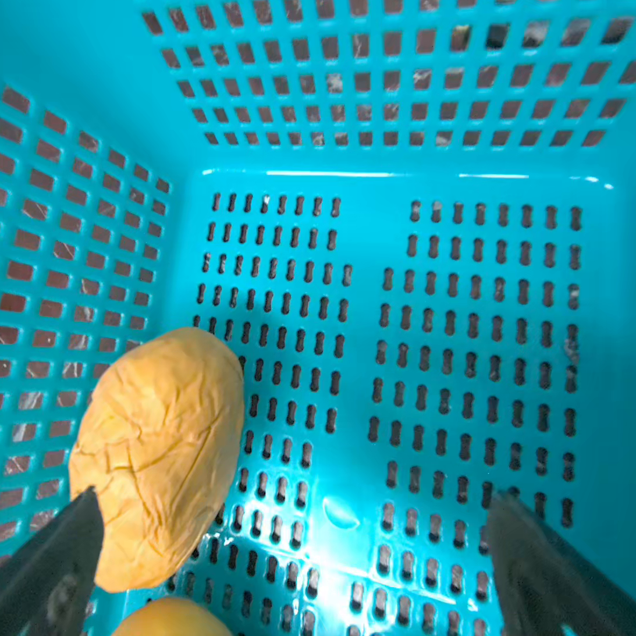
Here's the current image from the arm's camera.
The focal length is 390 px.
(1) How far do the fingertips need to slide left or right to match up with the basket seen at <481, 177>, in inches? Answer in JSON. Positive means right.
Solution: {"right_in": 3}
